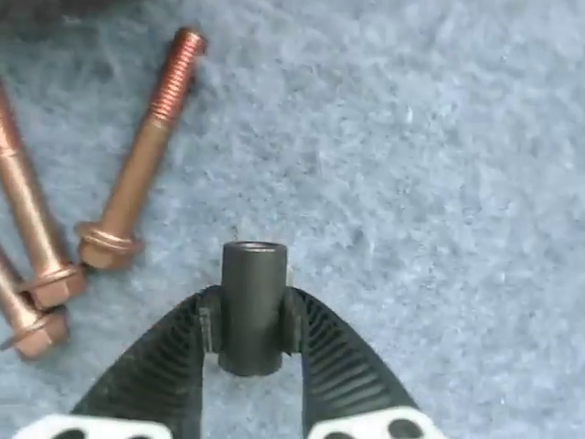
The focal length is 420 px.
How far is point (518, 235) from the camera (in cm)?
13.7
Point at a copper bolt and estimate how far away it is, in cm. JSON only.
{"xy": [108, 246], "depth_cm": 11.8}
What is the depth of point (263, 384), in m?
0.142
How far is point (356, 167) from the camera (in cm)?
13.1
